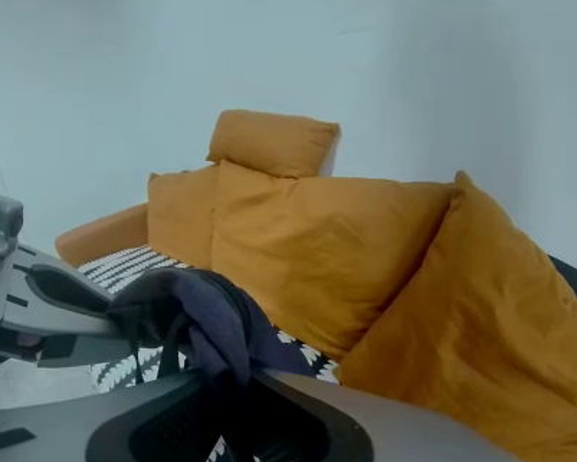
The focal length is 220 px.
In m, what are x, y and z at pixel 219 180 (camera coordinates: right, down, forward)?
(-0.174, -0.133, 0.533)

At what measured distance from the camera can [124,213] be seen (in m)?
0.81

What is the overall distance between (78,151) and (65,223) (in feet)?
1.69

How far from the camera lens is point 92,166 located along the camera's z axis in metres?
1.11

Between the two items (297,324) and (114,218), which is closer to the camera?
(297,324)

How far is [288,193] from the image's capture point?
0.43 metres

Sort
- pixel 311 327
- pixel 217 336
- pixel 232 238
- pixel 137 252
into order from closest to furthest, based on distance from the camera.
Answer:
pixel 217 336
pixel 311 327
pixel 232 238
pixel 137 252

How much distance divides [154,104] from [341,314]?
1.24 metres

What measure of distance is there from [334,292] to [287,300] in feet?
0.35

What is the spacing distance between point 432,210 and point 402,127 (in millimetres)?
217

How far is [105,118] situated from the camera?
3.573 ft

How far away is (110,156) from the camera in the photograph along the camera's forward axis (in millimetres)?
1182

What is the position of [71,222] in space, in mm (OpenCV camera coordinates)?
(-1496, -108, 1057)

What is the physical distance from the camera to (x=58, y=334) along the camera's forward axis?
63mm

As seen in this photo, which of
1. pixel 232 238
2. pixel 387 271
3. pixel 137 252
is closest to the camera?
pixel 387 271

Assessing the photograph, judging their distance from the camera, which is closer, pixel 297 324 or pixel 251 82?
pixel 297 324

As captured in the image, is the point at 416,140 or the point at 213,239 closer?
the point at 416,140

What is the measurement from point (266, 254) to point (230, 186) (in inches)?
7.59

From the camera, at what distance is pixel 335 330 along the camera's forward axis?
0.39 metres

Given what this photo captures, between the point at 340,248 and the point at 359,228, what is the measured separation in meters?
0.05

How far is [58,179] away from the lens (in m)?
0.93

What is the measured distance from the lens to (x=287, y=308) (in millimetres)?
443

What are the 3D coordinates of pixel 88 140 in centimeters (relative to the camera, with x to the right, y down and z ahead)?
(-129.8, -66.7, 103.8)
